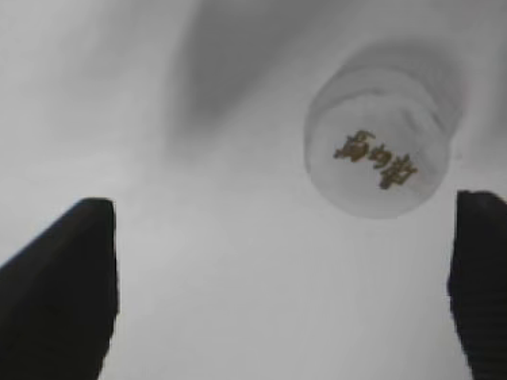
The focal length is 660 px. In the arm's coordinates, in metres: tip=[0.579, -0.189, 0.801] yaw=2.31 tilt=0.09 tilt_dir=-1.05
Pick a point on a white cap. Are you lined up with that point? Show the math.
White cap: pixel (380, 145)
Where the gripper would land: (293, 182)
Error right in the image ≈ 0.016 m
Error up in the image ≈ 0.018 m
Image right, in the arm's axes = (cos(yaw), sin(yaw)) = (cos(2.31), sin(2.31)) = (-0.674, 0.739)
Image up, in the arm's axes = (-sin(yaw), cos(yaw)) = (-0.739, -0.674)
Move = error right × image right + error up × image up = 0.016 × (-0.674, 0.739) + 0.018 × (-0.739, -0.674) = (-0.024, 0.000) m
Goal = tip + move = (0.579, -0.189) + (-0.024, 0.000) = (0.555, -0.189) m
Length of the move = √((-0.024)² + 0.000²) = 0.024 m
Lined up (within 0.02 m)? 0.024 ≥ 0.02, so no
